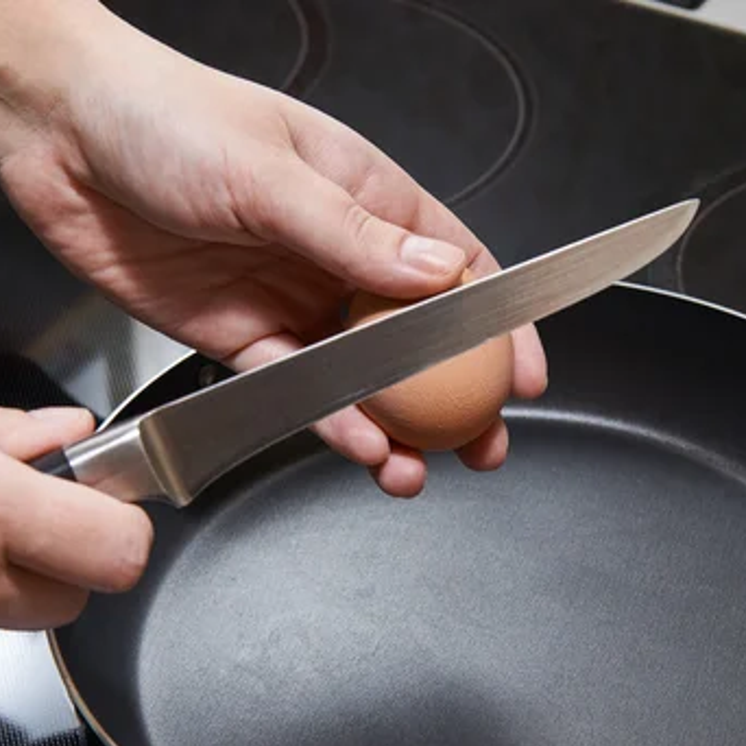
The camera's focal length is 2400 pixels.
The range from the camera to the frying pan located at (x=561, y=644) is 72.7 cm.
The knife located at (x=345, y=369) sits 65.0 cm from the camera.
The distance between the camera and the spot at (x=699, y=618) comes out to 73.3 cm.
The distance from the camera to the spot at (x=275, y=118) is 72.7 cm.
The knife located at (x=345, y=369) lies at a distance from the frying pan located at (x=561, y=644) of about 12.8 cm.
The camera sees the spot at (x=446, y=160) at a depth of 87.1 cm.
